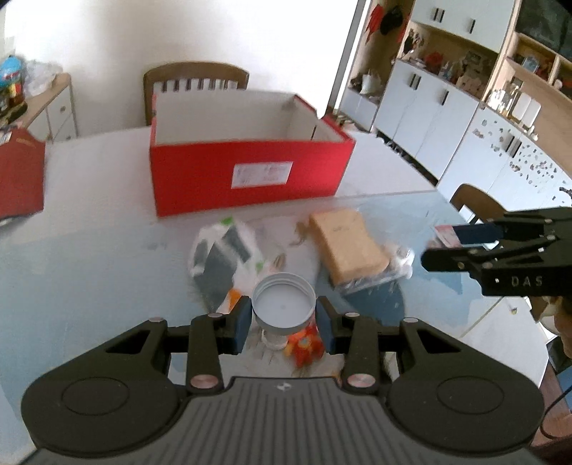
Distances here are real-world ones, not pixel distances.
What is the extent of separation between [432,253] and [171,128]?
1.498ft

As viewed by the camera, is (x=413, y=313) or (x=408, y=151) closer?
(x=413, y=313)

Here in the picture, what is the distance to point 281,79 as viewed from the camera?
44.48 inches

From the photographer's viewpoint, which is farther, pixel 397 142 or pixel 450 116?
pixel 397 142

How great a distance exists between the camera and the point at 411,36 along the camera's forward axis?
1.795 metres

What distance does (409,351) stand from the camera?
0.072m

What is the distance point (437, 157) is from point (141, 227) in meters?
2.301

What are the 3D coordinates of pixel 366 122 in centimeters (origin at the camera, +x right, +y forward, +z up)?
(91.8, 259.9, 124.9)

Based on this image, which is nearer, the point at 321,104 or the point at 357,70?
the point at 321,104

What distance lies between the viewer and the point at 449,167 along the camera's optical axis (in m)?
1.834

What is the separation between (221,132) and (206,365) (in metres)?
0.489

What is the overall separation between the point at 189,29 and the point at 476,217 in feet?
4.035

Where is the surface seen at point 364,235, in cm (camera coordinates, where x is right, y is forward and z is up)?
(10.9, 34.5, 0.3)

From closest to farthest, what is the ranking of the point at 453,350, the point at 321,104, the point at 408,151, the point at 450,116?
the point at 453,350 → the point at 321,104 → the point at 450,116 → the point at 408,151

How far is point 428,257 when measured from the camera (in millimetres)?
171

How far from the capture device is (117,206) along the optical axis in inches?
12.92

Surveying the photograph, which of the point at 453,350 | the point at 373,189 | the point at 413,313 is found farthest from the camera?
the point at 373,189

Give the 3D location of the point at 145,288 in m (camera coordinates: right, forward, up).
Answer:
(-0.147, 0.259, -0.054)

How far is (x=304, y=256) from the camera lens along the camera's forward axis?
1.100 feet

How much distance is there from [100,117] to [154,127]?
0.966m

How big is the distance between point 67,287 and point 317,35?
4.387 feet

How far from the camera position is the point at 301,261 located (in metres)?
0.329

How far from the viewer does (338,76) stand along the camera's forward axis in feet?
8.908
